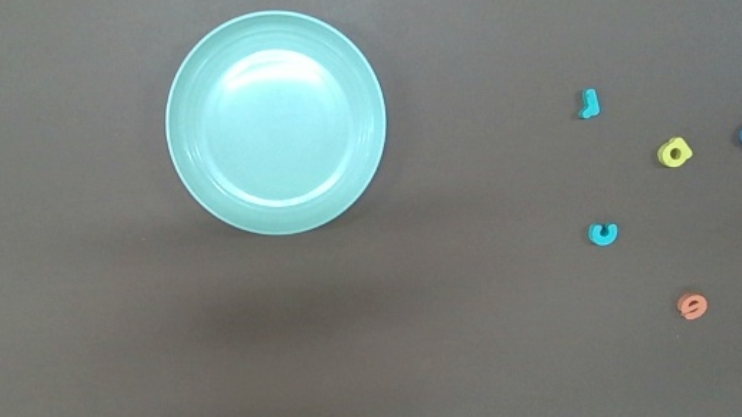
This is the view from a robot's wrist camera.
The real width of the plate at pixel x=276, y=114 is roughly 7.7 inches.
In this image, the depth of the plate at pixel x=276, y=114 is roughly 20.2 inches.
